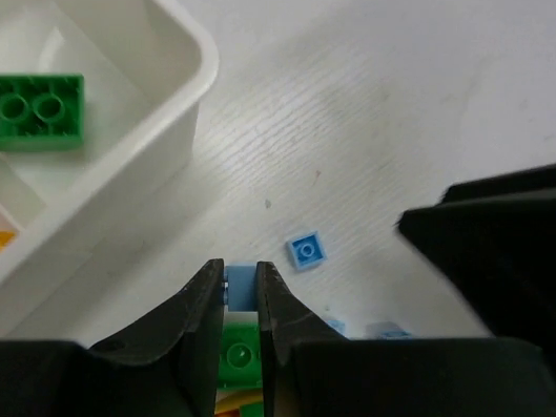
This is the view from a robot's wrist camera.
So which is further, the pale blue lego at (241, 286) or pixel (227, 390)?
When the pale blue lego at (241, 286) and pixel (227, 390) are compared by camera distance, the farther is pixel (227, 390).
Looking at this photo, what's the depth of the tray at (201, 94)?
Measured from the camera, the tray at (201, 94) is 131 mm away.
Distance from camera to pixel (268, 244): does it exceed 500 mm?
No.
